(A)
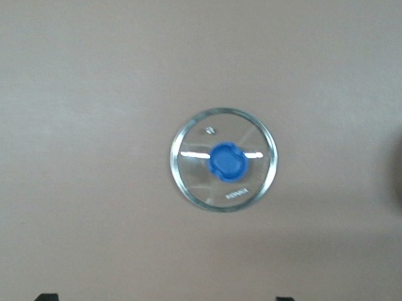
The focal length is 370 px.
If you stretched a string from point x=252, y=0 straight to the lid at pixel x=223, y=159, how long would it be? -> around 26.8cm
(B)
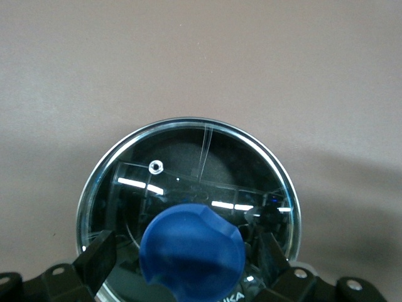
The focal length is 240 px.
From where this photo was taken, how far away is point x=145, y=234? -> around 13.5cm
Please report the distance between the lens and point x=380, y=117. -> around 27.9cm
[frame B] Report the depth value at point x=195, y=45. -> around 27.0cm
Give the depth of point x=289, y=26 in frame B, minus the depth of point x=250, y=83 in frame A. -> -33.9cm
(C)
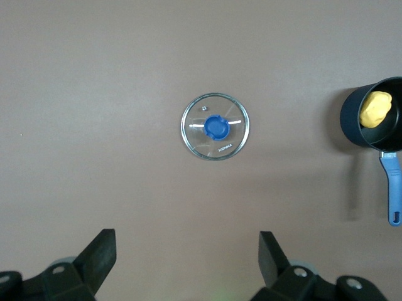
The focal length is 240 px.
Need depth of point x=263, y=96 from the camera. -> around 62.0cm
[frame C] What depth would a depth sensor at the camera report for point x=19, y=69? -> around 60.4cm
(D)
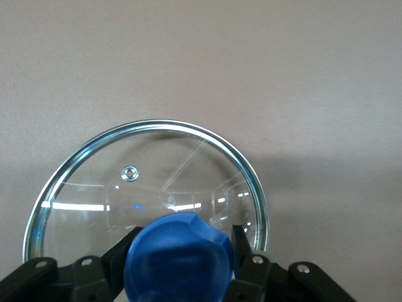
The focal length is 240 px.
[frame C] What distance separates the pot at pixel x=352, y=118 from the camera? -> around 57.4cm
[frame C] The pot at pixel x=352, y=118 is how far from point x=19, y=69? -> around 82.3cm
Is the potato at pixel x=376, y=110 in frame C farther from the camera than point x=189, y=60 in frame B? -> yes
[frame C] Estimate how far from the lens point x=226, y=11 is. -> around 59.3cm
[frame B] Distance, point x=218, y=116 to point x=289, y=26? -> around 13.1cm
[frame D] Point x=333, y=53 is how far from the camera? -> around 23.0cm
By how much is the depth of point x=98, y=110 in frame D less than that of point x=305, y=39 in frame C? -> 39.2cm
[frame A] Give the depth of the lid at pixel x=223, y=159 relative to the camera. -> around 55.2cm
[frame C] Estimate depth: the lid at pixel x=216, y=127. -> around 56.7cm
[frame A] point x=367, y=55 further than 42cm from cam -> yes
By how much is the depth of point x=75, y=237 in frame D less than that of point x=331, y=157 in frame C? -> 43.2cm
